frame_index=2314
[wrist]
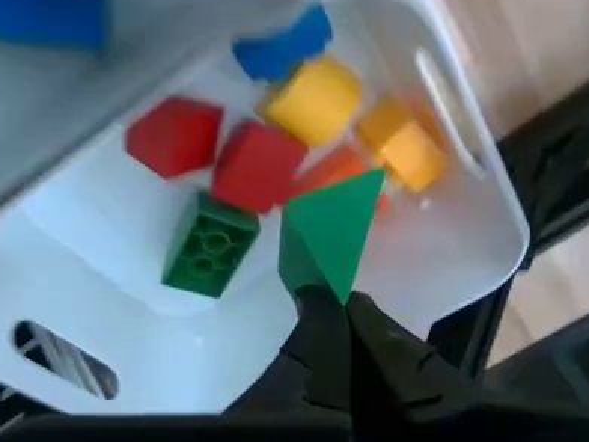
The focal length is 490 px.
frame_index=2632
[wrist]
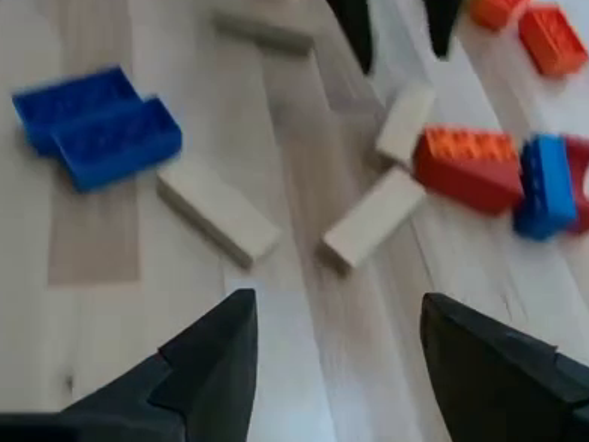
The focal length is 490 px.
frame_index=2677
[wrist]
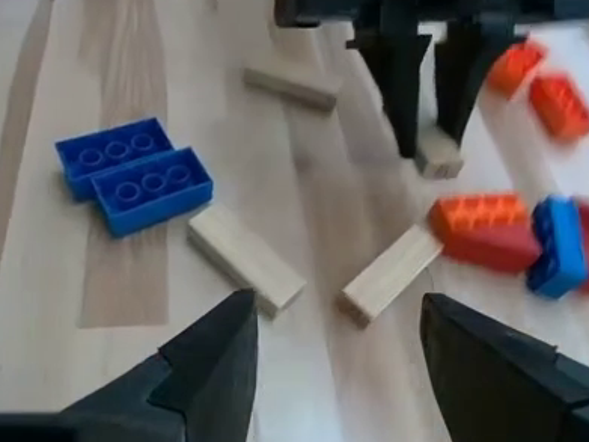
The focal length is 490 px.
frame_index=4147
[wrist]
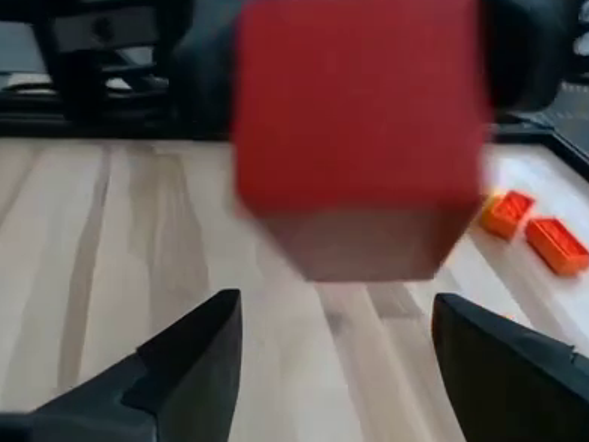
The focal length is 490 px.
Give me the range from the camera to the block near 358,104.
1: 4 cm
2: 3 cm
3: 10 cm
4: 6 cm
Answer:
4: 6 cm
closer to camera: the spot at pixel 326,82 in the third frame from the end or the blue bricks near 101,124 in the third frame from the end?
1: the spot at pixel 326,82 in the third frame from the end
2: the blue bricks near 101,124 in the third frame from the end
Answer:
2: the blue bricks near 101,124 in the third frame from the end
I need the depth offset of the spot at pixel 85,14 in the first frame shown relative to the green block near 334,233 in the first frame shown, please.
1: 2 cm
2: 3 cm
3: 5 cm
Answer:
3: 5 cm
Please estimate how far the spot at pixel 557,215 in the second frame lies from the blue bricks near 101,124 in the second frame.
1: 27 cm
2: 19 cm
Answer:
1: 27 cm
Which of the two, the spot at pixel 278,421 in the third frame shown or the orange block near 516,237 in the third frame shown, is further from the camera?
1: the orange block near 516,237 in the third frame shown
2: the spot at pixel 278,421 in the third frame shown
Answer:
1: the orange block near 516,237 in the third frame shown
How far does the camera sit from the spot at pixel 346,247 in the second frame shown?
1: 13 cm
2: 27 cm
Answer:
2: 27 cm
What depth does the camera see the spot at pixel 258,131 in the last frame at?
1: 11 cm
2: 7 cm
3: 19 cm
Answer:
2: 7 cm
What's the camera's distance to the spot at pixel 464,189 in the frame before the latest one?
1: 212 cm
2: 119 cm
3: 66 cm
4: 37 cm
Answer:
4: 37 cm
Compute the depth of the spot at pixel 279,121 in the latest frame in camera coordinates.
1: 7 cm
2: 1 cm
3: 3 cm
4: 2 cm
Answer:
1: 7 cm
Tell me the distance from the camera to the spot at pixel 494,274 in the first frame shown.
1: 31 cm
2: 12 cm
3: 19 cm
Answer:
3: 19 cm
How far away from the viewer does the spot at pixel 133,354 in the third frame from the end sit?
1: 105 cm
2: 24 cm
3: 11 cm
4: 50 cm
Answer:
2: 24 cm
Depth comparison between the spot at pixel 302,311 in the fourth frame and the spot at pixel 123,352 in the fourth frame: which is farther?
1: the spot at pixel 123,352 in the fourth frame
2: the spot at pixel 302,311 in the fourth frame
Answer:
2: the spot at pixel 302,311 in the fourth frame
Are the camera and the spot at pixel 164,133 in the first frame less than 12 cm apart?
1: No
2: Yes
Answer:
1: No
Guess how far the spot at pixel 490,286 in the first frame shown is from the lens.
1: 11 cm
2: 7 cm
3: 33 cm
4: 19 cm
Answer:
4: 19 cm
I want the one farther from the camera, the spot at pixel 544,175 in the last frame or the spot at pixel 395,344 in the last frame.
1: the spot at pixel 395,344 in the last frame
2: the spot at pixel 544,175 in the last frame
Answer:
2: the spot at pixel 544,175 in the last frame
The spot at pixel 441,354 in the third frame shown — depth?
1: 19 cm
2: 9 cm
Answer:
2: 9 cm
